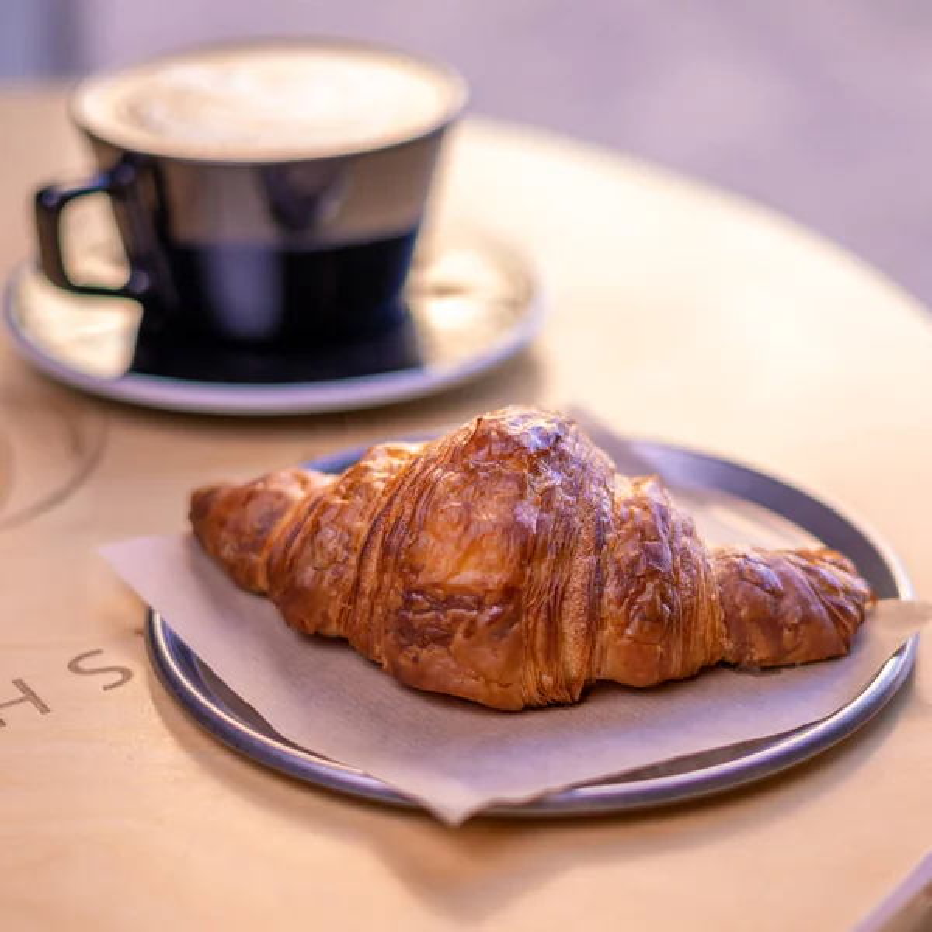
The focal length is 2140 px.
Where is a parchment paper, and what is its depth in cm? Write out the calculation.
Pixel: (471, 733)
Edge pixels: (104, 553), (844, 702)
Size in pixels = √((844 - 104)² + (702 - 553)²) = 755 px
Actual size ≈ 16.5 cm
Distance = focal length · actual size / size in pixels = 2140 · 16.5 / 755 = 46.8 cm
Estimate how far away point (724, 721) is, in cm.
46.3
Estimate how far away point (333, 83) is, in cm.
67.0
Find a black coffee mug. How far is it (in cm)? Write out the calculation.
Pixel: (257, 216)
Edge pixels: (39, 222), (424, 207)
Size in pixels = √((424 - 39)² + (222 - 207)²) = 385 px
Actual size ≈ 11.1 cm
Distance = focal length · actual size / size in pixels = 2140 · 11.1 / 385 = 61.7 cm
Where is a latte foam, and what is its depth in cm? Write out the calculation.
Pixel: (269, 101)
Edge pixels: (73, 111), (462, 95)
Size in pixels = √((462 - 73)² + (111 - 95)²) = 389 px
Actual size ≈ 11.8 cm
Distance = focal length · actual size / size in pixels = 2140 · 11.8 / 389 = 64.9 cm
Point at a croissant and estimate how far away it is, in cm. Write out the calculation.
Pixel: (521, 566)
Edge pixels: (194, 524), (861, 617)
Size in pixels = √((861 - 194)² + (617 - 524)²) = 673 px
Actual size ≈ 14.9 cm
Distance = focal length · actual size / size in pixels = 2140 · 14.9 / 673 = 47.4 cm
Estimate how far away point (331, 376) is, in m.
0.615
